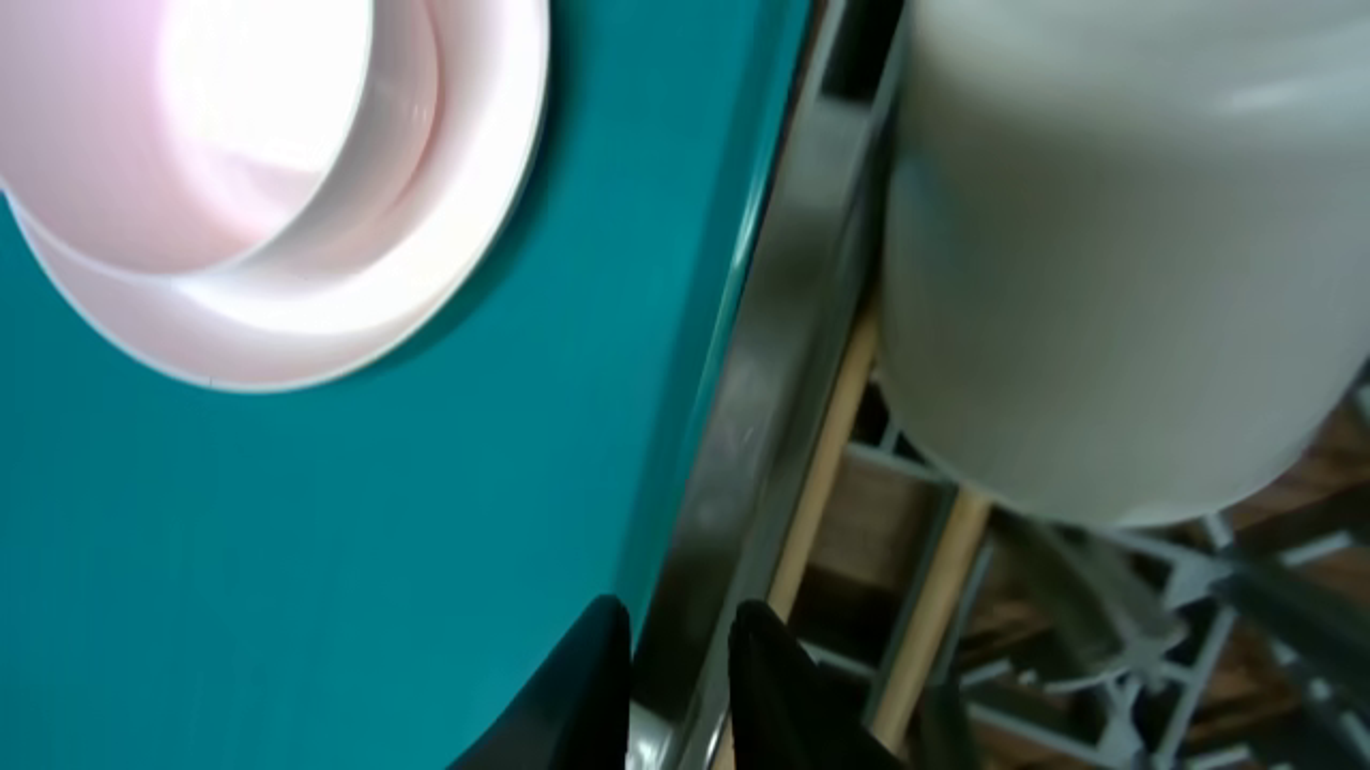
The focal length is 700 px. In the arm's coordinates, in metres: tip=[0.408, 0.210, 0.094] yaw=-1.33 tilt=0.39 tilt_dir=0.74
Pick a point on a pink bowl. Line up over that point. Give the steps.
Pink bowl: at (257, 108)
Going straight down, the gripper lands at: (677, 636)
Gap right in the image ≈ -0.149 m
Gap up in the image ≈ 0.107 m
Image right, in the arm's axes = (cos(yaw), sin(yaw)) = (cos(-1.33), sin(-1.33)) = (0.238, -0.971)
Image up, in the arm's axes = (-sin(yaw), cos(yaw)) = (0.971, 0.238)
Move = gap right · image right + gap up · image up = -0.149 · (0.238, -0.971) + 0.107 · (0.971, 0.238) = (0.068, 0.170) m
Target = tip + move = (0.408, 0.210) + (0.068, 0.170) = (0.476, 0.380) m
Length of the move = √(0.068² + 0.170²) = 0.183 m
Already lined up (within 0.02 m)? 0.183 ≥ 0.02, so no
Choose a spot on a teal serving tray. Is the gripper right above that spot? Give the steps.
Teal serving tray: at (320, 559)
Going straight down, the gripper lands at: (677, 636)
Gap right in the image ≈ -0.139 m
Gap up in the image ≈ -0.035 m (measured parallel to the ground, though from here the point appears above the landing spot)
Image right, in the arm's axes = (cos(yaw), sin(yaw)) = (cos(-1.33), sin(-1.33)) = (0.238, -0.971)
Image up, in the arm's axes = (-sin(yaw), cos(yaw)) = (0.971, 0.238)
Move = gap right · image right + gap up · image up = -0.139 · (0.238, -0.971) + (-0.035) · (0.971, 0.238) = (-0.067, 0.127) m
Target = tip + move = (0.408, 0.210) + (-0.067, 0.127) = (0.341, 0.337) m
Length of the move = √((-0.067)² + 0.127²) = 0.144 m
Lined up (within 0.02 m)? 0.144 ≥ 0.02, so no
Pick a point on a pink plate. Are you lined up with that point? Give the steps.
Pink plate: at (431, 279)
Going straight down, the gripper lands at: (677, 636)
Gap right in the image ≈ -0.088 m
Gap up in the image ≈ 0.054 m
Image right, in the arm's axes = (cos(yaw), sin(yaw)) = (cos(-1.33), sin(-1.33)) = (0.238, -0.971)
Image up, in the arm's axes = (-sin(yaw), cos(yaw)) = (0.971, 0.238)
Move = gap right · image right + gap up · image up = -0.088 · (0.238, -0.971) + 0.054 · (0.971, 0.238) = (0.031, 0.098) m
Target = tip + move = (0.408, 0.210) + (0.031, 0.098) = (0.439, 0.308) m
Length of the move = √(0.031² + 0.098²) = 0.103 m
Lined up (within 0.02 m)? 0.103 ≥ 0.02, so no
